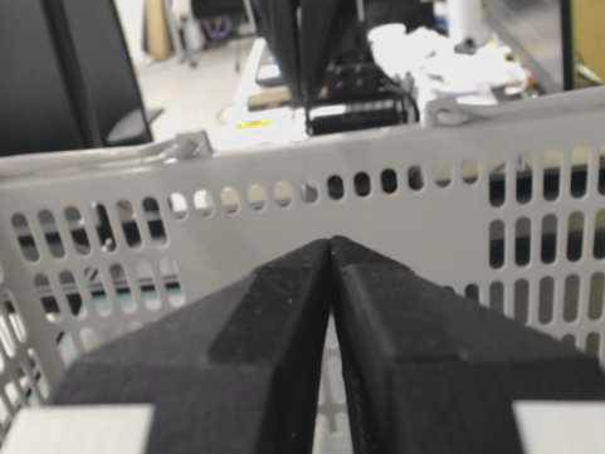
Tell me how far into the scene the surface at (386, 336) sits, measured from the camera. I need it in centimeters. 9.5
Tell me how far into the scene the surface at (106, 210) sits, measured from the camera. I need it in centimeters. 40.1
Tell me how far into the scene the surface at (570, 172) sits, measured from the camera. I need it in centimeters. 37.2
